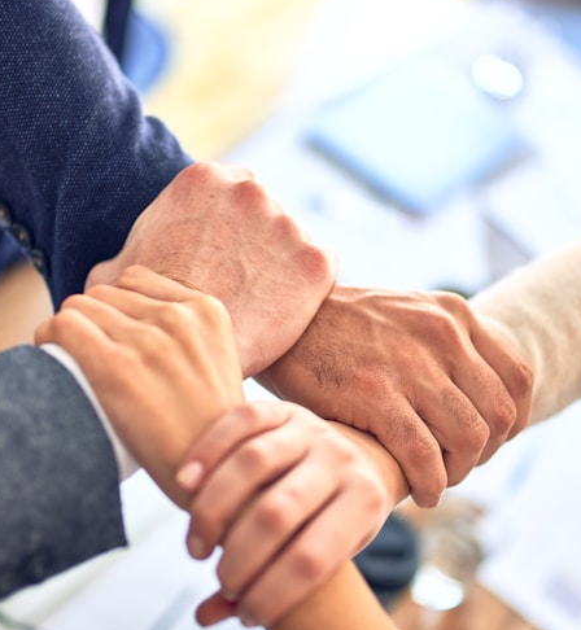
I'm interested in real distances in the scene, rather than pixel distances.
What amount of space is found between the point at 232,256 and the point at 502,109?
1.01 meters

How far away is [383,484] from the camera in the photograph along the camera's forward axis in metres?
0.66

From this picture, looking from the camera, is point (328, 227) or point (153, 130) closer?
point (153, 130)

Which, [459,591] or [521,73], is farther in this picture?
[521,73]

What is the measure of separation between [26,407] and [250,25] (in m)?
2.84

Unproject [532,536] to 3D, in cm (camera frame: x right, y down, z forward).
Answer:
(33, 30, 118)

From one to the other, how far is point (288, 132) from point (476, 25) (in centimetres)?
57

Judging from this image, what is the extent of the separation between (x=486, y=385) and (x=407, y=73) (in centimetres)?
98

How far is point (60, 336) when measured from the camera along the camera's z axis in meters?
0.62

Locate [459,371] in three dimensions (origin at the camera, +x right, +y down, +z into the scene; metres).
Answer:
(0.15, 0.05, 0.78)

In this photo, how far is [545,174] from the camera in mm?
1534

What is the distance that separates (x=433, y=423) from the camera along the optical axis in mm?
757

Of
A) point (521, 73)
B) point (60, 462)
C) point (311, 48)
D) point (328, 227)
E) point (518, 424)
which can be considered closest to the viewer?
point (60, 462)

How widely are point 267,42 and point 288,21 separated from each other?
17 cm

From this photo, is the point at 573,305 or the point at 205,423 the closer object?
the point at 205,423

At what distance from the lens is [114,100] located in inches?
32.9

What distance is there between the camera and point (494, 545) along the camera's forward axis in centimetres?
115

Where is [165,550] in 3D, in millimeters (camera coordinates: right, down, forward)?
(-150, 283, 1058)

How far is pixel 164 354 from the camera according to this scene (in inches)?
24.4

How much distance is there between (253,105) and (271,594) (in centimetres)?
246

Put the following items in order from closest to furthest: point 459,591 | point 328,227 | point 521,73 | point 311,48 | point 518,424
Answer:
point 518,424 < point 459,591 < point 328,227 < point 521,73 < point 311,48

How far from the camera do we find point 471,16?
1817 millimetres

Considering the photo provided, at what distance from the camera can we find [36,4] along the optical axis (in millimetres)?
789
